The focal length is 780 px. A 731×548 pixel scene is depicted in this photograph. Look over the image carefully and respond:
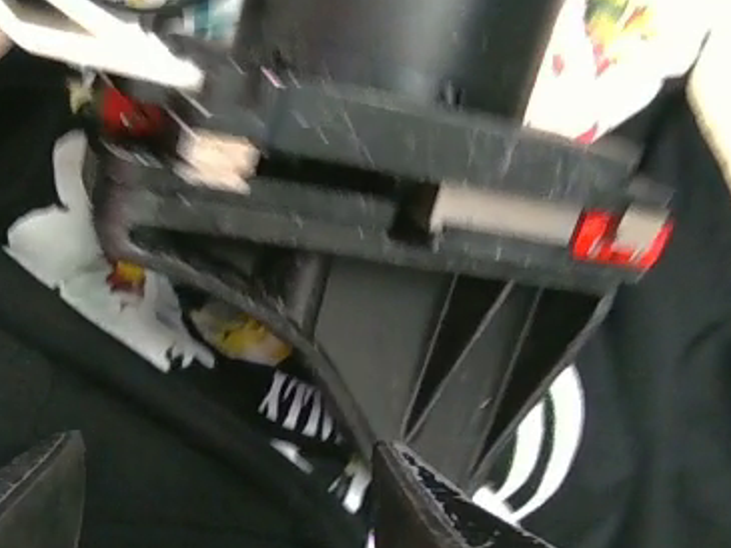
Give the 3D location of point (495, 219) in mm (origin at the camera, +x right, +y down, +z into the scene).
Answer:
(22, -9, 140)

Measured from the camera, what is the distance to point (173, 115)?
0.370ft

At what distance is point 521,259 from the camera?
145 mm

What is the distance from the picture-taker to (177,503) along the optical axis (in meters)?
0.17

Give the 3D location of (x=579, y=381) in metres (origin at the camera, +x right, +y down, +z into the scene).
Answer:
(0.056, 0.029, 0.213)

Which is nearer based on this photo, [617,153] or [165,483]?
[617,153]

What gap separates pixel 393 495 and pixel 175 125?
67mm

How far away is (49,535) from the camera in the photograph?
0.379ft

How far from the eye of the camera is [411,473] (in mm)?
122

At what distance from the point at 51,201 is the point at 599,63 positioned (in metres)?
0.15

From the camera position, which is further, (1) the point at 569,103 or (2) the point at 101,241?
(1) the point at 569,103

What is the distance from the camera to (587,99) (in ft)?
0.74

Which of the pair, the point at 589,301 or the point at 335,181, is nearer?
the point at 335,181

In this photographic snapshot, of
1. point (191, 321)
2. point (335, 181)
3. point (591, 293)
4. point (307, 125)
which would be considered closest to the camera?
point (307, 125)

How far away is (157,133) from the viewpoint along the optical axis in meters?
0.12

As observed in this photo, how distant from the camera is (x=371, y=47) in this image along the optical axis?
12.9 cm

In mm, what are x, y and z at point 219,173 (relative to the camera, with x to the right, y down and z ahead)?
(-22, -15, 115)

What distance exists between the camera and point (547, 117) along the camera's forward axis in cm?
22.0

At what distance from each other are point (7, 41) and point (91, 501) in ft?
0.31

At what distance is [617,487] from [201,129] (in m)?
0.16

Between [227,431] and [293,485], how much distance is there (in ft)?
0.07

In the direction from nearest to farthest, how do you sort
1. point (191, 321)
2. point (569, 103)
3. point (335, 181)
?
point (335, 181) → point (191, 321) → point (569, 103)

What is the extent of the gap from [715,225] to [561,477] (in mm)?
93
